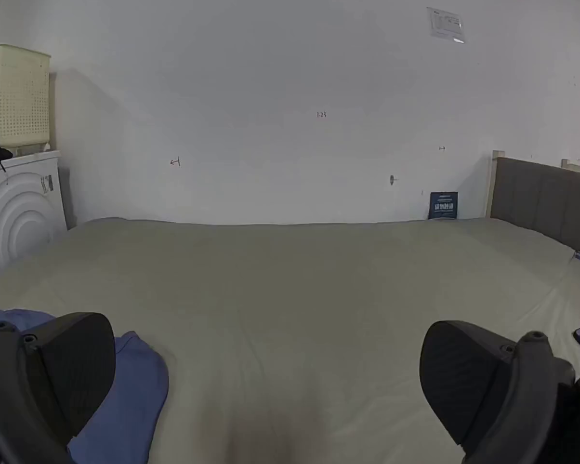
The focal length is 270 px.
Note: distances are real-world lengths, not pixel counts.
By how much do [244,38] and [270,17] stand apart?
148mm

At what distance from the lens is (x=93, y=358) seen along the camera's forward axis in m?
0.069

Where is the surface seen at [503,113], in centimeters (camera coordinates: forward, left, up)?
(111.2, -119.8, 59.3)

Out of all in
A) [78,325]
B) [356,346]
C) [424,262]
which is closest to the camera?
[78,325]

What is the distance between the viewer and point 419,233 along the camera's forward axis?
3.339 feet

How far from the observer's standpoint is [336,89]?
1.043 m

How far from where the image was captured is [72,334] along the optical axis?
0.061 m

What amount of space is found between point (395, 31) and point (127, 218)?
61.44 inches

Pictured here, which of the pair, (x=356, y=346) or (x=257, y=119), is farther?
(x=257, y=119)

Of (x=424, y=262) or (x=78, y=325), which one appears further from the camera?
(x=424, y=262)

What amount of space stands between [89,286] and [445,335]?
767 mm

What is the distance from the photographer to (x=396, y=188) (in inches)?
47.66

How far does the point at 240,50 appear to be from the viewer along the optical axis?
37.65 inches

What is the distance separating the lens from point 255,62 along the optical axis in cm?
98.0

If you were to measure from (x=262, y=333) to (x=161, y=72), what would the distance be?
1.108 meters

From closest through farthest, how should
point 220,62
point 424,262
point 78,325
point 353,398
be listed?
point 78,325 → point 353,398 → point 424,262 → point 220,62

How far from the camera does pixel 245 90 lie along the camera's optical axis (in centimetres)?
102.0

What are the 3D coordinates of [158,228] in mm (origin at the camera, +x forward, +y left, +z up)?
(1046, 543, 2)

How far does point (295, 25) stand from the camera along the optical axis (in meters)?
0.932

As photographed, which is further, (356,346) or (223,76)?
(223,76)

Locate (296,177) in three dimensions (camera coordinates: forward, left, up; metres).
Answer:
(1.162, -0.029, 0.234)

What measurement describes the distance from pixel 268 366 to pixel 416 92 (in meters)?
1.233

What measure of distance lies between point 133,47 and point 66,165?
0.691 metres
